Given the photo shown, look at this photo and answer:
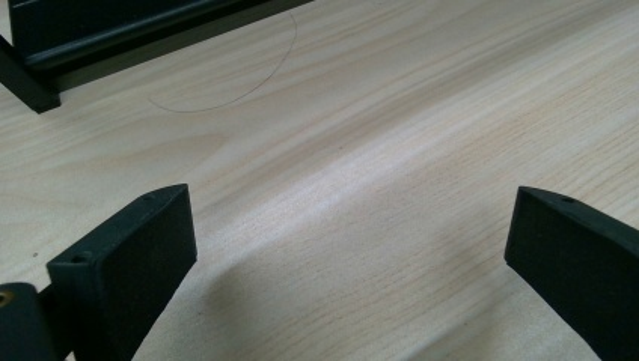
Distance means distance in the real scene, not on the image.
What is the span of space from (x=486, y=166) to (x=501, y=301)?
0.06 meters

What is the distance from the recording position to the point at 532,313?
0.12 metres

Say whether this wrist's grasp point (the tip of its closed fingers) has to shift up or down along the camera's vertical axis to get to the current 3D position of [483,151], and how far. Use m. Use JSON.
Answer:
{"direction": "up", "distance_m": 0.021}

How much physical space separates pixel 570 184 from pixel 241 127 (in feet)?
0.50

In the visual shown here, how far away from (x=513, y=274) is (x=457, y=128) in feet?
0.23

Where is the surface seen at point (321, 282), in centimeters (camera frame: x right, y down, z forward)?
(0.1, 3.9, 12.5)

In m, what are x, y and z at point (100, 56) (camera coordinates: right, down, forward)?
(-0.124, -0.071, 0.183)

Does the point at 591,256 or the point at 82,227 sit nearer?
the point at 591,256

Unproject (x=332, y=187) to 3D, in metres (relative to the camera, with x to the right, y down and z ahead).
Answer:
(0.006, 0.003, 0.146)

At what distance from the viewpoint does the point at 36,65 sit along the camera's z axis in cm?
16.4

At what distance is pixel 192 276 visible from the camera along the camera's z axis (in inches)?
5.02

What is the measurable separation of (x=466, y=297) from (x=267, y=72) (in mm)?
147

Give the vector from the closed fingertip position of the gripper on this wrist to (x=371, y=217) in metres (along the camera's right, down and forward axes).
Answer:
(0.012, 0.008, 0.025)

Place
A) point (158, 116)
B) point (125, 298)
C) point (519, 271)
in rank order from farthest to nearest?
point (158, 116), point (519, 271), point (125, 298)

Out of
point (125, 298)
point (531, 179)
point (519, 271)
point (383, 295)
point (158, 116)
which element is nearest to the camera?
point (125, 298)

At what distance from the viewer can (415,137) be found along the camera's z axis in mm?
158

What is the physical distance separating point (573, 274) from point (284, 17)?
0.672 ft

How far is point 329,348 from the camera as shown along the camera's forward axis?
4.48 inches

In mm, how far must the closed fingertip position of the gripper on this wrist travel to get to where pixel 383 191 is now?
36

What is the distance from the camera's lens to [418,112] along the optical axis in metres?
0.17

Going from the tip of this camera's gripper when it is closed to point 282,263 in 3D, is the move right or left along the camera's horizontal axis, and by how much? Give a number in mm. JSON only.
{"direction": "left", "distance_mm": 24}

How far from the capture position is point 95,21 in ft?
0.61

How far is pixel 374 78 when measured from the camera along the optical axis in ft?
0.58

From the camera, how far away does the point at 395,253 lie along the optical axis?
0.13m

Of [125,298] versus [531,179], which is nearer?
[125,298]

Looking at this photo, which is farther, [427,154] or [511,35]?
[511,35]

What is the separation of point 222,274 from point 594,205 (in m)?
0.16
